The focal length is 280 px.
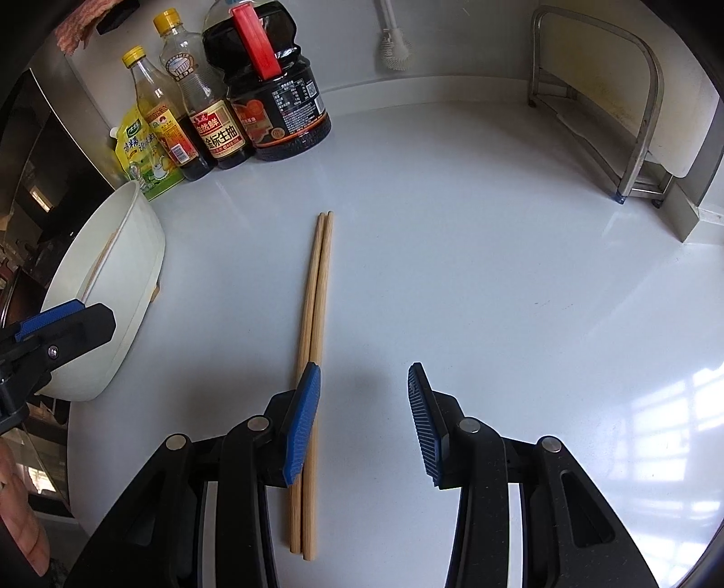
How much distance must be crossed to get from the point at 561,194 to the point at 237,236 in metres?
0.293

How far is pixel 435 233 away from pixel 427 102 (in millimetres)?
249

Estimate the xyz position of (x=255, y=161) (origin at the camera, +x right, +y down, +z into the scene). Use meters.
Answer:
(-0.137, -0.186, 0.300)

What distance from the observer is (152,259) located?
214 mm

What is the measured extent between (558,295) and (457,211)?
9.5cm

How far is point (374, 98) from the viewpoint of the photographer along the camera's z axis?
0.292 meters

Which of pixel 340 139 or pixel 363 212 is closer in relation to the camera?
pixel 363 212

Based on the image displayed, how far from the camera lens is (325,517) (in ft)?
0.381

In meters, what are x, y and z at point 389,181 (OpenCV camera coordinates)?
(0.022, -0.109, 0.221)

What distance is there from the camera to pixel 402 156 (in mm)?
236

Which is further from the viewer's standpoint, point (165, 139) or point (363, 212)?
point (165, 139)

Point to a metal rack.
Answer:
[634,104]

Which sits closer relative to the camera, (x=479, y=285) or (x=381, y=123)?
(x=479, y=285)

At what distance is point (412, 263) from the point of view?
17.7 centimetres

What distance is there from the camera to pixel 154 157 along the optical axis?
30.4 cm

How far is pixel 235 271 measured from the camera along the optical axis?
21.0 cm

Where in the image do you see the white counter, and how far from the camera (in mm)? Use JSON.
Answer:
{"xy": [475, 253], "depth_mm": 171}

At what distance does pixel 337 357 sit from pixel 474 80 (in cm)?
37.6

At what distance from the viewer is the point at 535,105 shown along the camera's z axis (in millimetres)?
252
